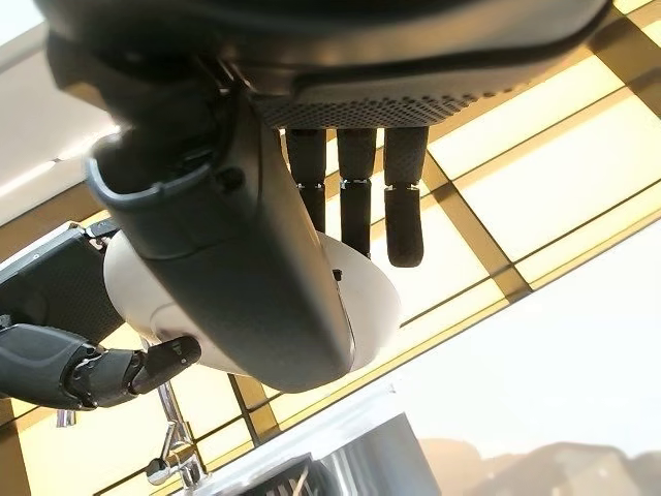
(1) what depth is the spot at pixel (131, 353) at
Solution: 17.4 centimeters
(2) The spot at pixel (341, 49): less than 3 centimeters from camera? Answer yes or no.
Solution: No
(3) Can you tell how far the spot at pixel (371, 101) is from the camera?
Solution: 6.2 centimeters
(4) Based on this photo, what's the distance between the spot at pixel (346, 359) and the spot at pixel (248, 186)?
Solution: 6.5 centimeters
(5) Does the spot at pixel (346, 359) or the spot at pixel (248, 186) sit farther from the camera?
Solution: The spot at pixel (346, 359)
